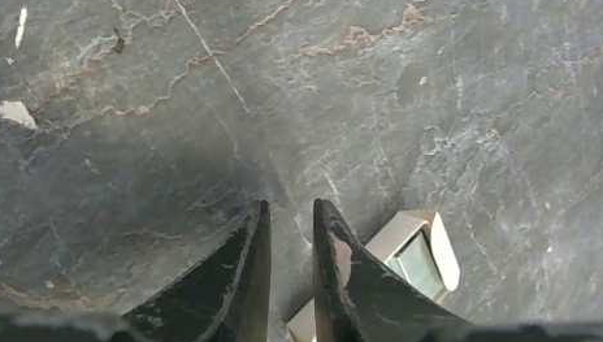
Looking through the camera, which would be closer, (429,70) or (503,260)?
(429,70)

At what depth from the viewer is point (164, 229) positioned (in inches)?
5.46

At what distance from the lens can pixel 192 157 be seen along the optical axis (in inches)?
5.47

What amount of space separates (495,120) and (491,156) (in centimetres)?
1.4

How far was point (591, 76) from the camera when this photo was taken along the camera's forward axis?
9.96 inches

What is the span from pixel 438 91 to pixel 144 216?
0.11 m

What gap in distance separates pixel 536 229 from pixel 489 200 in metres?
0.04

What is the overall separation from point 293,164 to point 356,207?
3.1cm

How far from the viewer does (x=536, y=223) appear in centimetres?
25.1

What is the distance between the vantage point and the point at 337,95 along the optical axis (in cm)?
16.3

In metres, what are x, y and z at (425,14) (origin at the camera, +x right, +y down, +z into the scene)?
(0.040, -0.050, 0.178)

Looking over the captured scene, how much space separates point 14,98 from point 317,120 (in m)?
0.08

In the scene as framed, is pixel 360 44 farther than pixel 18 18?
Yes

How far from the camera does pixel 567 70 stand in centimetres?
23.9

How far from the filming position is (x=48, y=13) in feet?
0.36

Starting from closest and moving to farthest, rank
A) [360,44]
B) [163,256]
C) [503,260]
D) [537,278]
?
1. [163,256]
2. [360,44]
3. [503,260]
4. [537,278]

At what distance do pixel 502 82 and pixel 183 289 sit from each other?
164mm

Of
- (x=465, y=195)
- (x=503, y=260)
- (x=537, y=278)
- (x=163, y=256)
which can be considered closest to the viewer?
(x=163, y=256)

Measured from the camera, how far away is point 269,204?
157 millimetres

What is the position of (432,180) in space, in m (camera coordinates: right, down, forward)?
(0.046, 0.003, 0.199)

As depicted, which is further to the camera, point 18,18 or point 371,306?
point 18,18

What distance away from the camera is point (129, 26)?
12.1 cm

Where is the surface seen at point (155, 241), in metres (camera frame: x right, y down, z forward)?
(-0.036, 0.017, 0.138)
